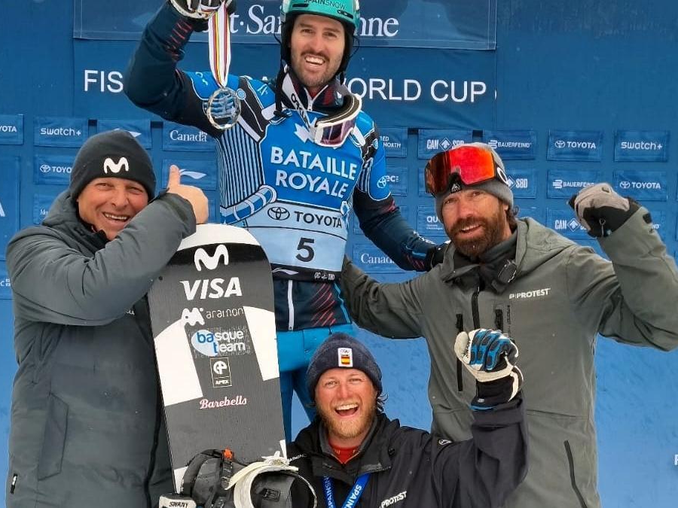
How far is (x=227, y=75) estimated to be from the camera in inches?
94.2

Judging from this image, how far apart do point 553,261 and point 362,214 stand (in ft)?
2.57

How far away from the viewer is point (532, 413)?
226 cm

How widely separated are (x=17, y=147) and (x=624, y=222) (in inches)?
134

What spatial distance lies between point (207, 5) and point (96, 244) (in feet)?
2.30

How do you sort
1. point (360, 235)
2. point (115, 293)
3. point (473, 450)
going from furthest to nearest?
point (360, 235) → point (473, 450) → point (115, 293)

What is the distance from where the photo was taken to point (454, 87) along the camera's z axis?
4327 mm

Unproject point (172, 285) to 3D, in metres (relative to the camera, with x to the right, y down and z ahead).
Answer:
(-0.47, 0.09, 2.20)

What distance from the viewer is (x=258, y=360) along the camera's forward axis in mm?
2284

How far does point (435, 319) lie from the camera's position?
96.6 inches

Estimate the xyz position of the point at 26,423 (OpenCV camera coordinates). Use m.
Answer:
(-0.77, 0.42, 1.90)

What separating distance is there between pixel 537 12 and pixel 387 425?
9.53 ft

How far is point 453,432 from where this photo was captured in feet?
7.63

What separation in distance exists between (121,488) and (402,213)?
269cm

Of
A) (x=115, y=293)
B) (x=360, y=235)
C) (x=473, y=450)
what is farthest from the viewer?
(x=360, y=235)

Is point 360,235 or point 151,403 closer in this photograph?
point 151,403

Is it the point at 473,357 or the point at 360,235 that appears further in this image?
the point at 360,235

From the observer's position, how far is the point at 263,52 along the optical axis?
430 centimetres

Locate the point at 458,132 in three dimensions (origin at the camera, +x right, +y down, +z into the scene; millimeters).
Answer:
(655, -670, 4347)

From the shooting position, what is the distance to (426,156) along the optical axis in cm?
436

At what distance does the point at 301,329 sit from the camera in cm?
252

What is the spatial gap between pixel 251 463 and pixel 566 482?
881 mm
